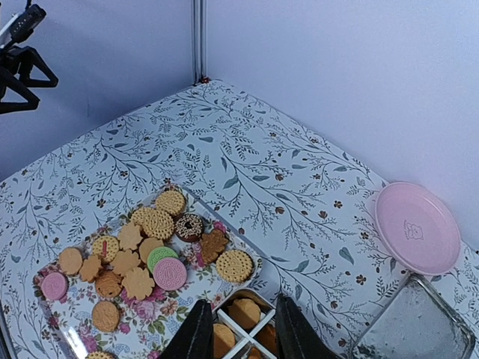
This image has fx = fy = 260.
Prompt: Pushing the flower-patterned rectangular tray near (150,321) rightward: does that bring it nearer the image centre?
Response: Yes.

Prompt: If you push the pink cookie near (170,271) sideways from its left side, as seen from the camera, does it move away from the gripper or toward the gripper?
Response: Toward the gripper.

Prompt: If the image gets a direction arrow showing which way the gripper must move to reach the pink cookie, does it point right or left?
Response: Left.

